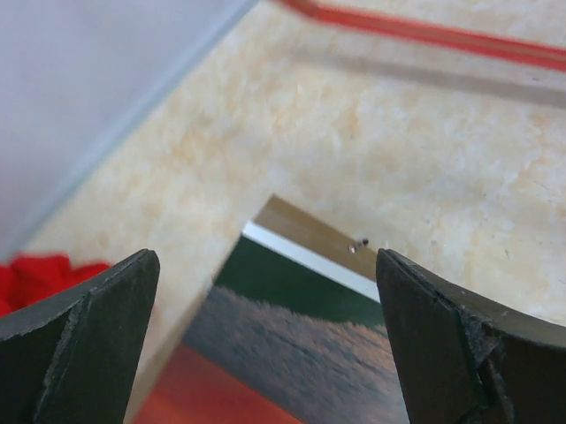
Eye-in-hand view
**Given the point at <415, 138> and the point at <254, 337>, return the one farther from the camera. Answer in a sentence.**
Out of the point at <415, 138> and the point at <254, 337>, the one further from the camera is the point at <415, 138>.

**Along the viewing direction, how far away is the point at <248, 187>? Answer in a sentence.**
The point at <248, 187> sits 466 millimetres from the camera.

**quick check: the point at <553, 230> or the point at <20, 214> closer to cam? Answer in a sentence.**
Depth-wise, of the point at <553, 230> and the point at <20, 214>, the nearer is the point at <553, 230>.

**i need the depth for the point at <33, 75>
Answer in a sentence.**
The point at <33, 75> lies at roughly 420 millimetres from the camera.

**Say how far the point at <254, 337> is from the point at <33, 75>. Answer in a sentence.**
The 3D distance between the point at <254, 337> and the point at <33, 75> comes to 385 millimetres.

**What's the depth of the point at <361, 253> in this frame? Answer in a sentence.**
Looking through the camera, the point at <361, 253> is about 411 millimetres away.

